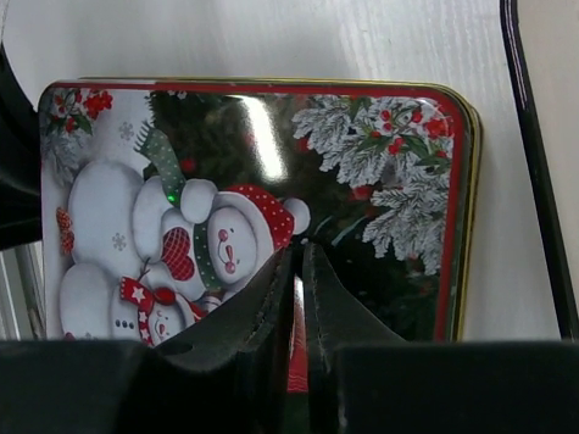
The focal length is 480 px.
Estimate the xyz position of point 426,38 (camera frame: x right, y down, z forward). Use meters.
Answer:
(0.053, -0.069, 0.181)

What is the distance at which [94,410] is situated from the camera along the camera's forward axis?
1.55 inches

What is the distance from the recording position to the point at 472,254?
0.184m

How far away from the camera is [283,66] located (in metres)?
0.215

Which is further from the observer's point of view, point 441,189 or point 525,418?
point 441,189

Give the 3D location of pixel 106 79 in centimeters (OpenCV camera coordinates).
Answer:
(-6.8, -5.1, 18.1)

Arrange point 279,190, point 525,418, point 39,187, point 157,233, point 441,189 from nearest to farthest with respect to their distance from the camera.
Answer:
1. point 525,418
2. point 441,189
3. point 279,190
4. point 157,233
5. point 39,187

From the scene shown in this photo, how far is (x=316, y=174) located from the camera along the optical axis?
0.488 feet

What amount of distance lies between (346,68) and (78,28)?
0.568 ft

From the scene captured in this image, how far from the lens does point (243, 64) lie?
22.6 cm

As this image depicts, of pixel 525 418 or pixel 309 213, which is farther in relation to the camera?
pixel 309 213

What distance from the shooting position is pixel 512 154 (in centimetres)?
17.1

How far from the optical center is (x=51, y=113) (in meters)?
0.194

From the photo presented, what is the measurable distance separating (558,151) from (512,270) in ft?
0.153

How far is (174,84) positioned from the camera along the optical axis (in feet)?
0.547

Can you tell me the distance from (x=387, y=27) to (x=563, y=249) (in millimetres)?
107

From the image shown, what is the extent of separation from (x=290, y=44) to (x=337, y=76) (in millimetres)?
27

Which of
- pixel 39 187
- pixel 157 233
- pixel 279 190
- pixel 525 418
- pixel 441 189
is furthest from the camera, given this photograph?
pixel 39 187

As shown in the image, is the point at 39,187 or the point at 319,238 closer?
the point at 319,238

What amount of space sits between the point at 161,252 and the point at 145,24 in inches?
5.50

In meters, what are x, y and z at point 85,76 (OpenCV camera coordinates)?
(-0.118, -0.082, 0.282)

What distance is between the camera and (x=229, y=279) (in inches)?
6.59
